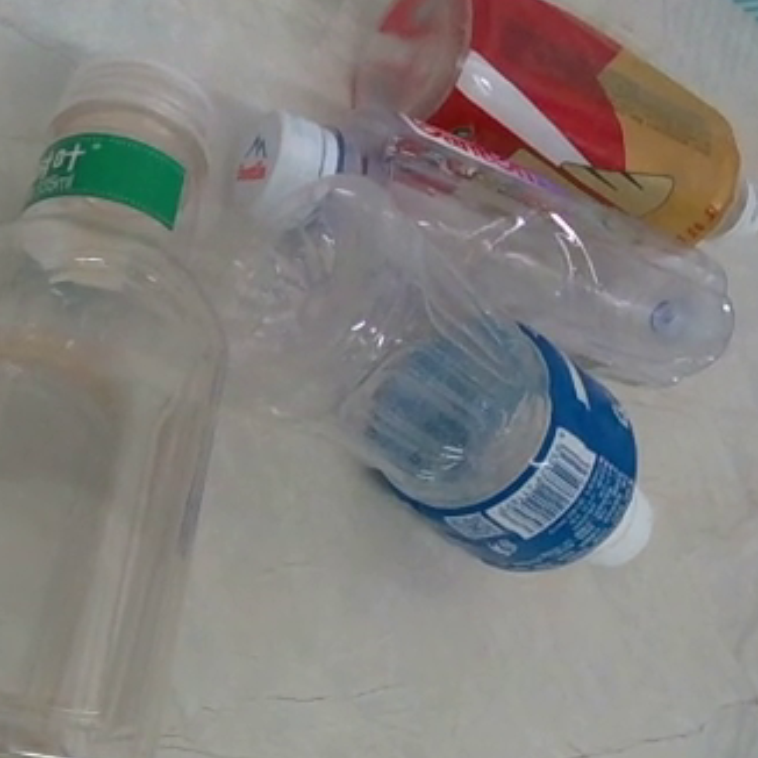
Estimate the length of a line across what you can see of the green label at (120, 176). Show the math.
Physical size ≈ 3.3 cm
Edges: (40, 163), (182, 187)
Size in the image = sqrt((182 - 40)^2 + (187 - 163)^2) = 144 px
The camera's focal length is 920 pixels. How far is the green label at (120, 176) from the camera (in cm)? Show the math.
Depth = focal length * physical size / size in the image = 920 * 3.3 / 144 = 21.1 cm
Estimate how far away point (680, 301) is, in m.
0.311
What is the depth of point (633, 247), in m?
0.301
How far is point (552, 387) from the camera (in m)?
0.235
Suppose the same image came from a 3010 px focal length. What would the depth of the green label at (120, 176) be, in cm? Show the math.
Depth = focal length * physical size / size in the image = 3010 * 3.3 / 144 = 69.0 cm
